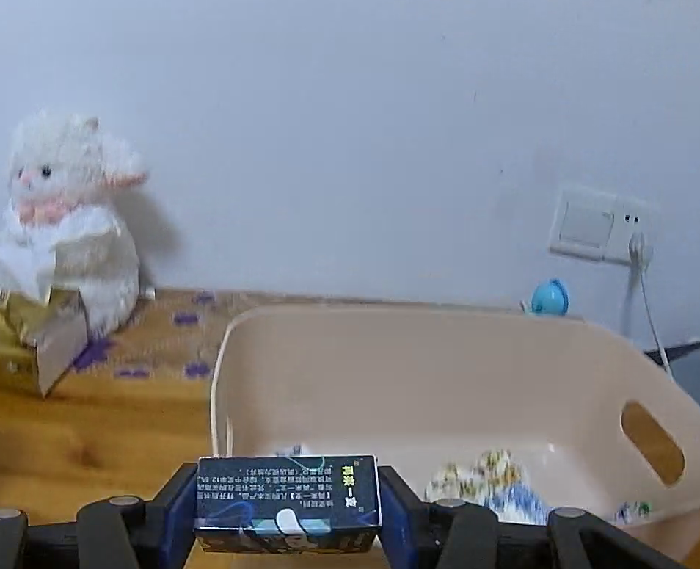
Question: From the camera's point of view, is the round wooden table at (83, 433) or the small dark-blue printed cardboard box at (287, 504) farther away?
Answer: Given the small dark-blue printed cardboard box at (287, 504) and the round wooden table at (83, 433), the farther one from the lens is the round wooden table.

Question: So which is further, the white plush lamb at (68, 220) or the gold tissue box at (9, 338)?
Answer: For the white plush lamb at (68, 220) versus the gold tissue box at (9, 338), the deeper object is the white plush lamb.

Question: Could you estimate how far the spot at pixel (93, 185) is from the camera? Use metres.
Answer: The distance from the camera to the spot at pixel (93, 185) is 0.497 m.

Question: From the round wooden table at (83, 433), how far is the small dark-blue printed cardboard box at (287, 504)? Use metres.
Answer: Between the round wooden table at (83, 433) and the small dark-blue printed cardboard box at (287, 504), the distance is 0.328 m.

